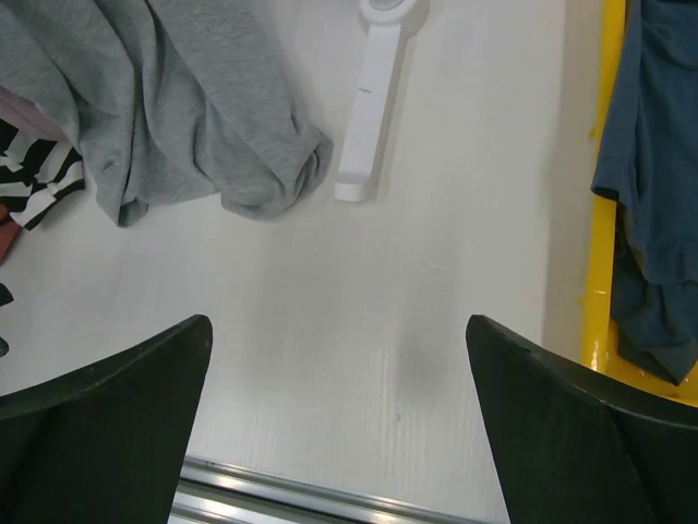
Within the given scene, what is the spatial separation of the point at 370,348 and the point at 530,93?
0.241 m

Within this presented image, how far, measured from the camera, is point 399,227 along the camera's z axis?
0.349 m

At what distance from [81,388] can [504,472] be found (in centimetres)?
10.6

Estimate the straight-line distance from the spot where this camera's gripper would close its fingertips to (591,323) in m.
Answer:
0.172

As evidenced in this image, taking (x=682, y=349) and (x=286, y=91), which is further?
(x=286, y=91)

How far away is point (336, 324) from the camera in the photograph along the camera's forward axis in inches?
13.71

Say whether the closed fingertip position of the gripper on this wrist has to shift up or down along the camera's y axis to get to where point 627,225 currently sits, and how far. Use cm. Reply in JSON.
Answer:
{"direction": "up", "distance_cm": 4.4}

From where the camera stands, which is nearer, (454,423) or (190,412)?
(190,412)

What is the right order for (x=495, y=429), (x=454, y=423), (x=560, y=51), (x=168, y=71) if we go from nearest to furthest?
(x=495, y=429) < (x=454, y=423) < (x=560, y=51) < (x=168, y=71)

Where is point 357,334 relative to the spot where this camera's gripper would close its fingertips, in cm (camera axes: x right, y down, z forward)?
(1.0, 3.5, 19.3)

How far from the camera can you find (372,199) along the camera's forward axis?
0.360 metres

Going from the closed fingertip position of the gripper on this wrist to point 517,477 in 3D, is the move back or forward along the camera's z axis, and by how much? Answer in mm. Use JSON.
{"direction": "back", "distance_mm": 42}

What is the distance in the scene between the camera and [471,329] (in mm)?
148

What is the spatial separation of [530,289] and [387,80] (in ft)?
0.674

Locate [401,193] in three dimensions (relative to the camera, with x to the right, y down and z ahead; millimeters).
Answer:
(44, -59, 354)

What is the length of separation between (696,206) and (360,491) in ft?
0.985

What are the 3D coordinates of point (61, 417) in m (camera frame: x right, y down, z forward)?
(-0.048, 0.025, 0.070)

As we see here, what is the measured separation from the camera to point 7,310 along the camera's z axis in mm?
451

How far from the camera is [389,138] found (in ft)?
1.199

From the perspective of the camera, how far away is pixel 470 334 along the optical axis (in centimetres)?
14.9

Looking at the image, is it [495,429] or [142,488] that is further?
[495,429]

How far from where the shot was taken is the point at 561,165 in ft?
1.062

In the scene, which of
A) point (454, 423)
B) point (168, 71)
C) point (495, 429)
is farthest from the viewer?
point (168, 71)

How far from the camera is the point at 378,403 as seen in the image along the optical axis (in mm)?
327

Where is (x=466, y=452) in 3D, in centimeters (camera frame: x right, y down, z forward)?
(8.4, 13.4, 30.4)

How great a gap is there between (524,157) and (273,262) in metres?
0.223

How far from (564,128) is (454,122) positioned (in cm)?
8.4
